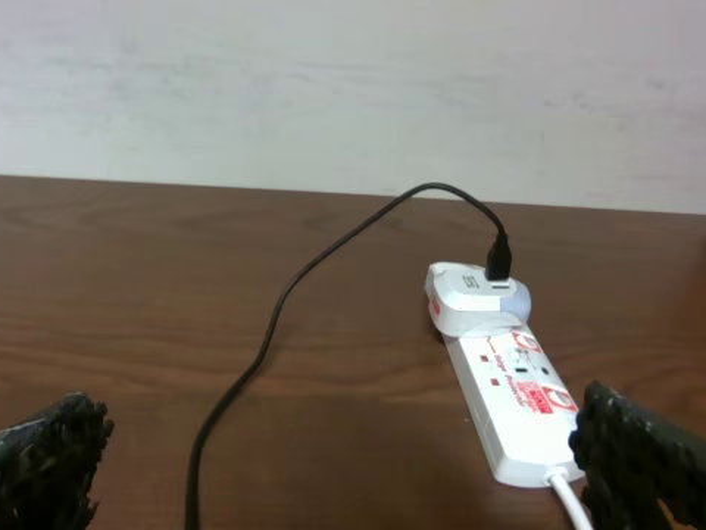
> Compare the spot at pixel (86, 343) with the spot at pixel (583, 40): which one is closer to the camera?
the spot at pixel (86, 343)
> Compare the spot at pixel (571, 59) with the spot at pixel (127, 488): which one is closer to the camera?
the spot at pixel (127, 488)
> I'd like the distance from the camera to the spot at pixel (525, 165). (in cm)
62.2 cm
